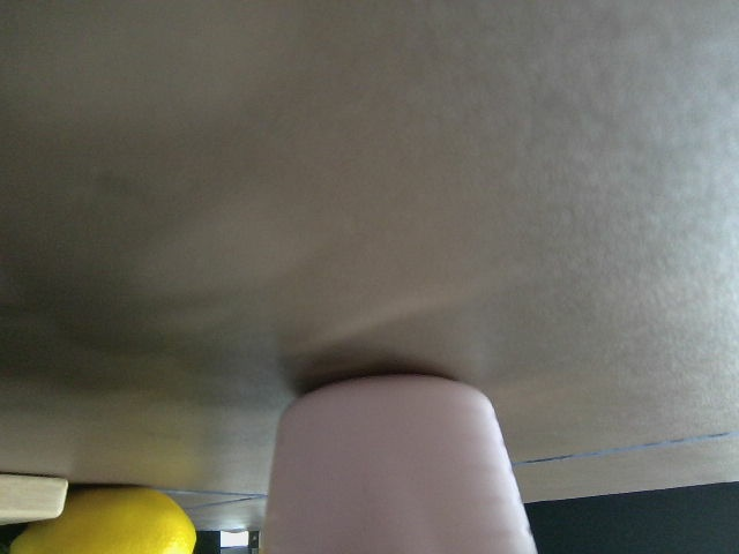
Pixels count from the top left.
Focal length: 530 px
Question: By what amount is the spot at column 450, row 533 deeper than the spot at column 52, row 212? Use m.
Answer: 0.039 meters

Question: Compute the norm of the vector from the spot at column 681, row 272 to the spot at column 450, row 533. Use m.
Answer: 0.063 meters

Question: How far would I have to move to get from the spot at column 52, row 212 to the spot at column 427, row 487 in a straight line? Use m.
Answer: 0.083 meters

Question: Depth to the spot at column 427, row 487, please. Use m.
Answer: 0.107 meters

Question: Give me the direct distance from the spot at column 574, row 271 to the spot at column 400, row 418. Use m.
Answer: 0.051 meters

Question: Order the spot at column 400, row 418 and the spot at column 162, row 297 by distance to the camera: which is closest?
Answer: the spot at column 162, row 297

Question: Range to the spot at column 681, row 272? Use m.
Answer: 0.089 meters

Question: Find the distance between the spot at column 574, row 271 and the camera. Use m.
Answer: 0.086 meters

